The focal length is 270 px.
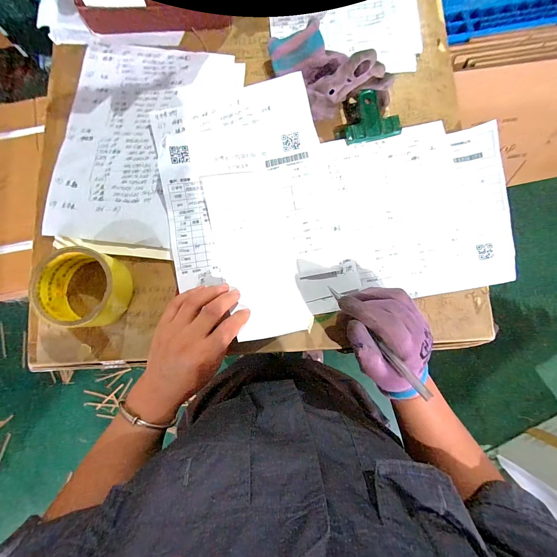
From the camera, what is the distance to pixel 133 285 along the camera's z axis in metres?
0.34

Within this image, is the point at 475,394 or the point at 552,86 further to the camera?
the point at 475,394

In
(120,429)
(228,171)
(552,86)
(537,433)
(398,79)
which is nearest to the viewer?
(120,429)

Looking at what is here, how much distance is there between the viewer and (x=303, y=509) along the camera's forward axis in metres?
0.19

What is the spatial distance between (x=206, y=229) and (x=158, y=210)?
0.07 metres

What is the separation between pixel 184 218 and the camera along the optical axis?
34.1cm

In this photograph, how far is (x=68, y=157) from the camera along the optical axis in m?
0.35

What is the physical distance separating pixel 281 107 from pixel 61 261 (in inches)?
13.11

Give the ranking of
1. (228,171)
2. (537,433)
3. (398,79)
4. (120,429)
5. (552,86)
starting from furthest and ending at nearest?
(537,433) > (552,86) > (398,79) > (228,171) > (120,429)

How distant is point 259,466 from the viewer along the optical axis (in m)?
0.23

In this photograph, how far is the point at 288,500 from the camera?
0.20 m

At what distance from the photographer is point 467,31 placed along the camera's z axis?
0.91 m

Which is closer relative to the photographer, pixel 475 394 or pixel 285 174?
pixel 285 174

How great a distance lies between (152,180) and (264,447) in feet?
1.12

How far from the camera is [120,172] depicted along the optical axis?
35.2cm

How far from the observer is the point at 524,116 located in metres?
1.08

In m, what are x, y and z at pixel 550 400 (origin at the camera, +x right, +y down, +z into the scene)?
(1.184, 0.532, 1.163)

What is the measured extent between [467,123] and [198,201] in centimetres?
135.4

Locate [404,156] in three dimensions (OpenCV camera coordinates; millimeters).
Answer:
(170, -163, 359)

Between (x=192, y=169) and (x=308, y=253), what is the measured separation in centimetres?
18.2

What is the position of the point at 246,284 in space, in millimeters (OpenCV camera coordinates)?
(-40, 8, 335)

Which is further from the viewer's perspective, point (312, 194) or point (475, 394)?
point (475, 394)

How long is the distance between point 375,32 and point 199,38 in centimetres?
26.0
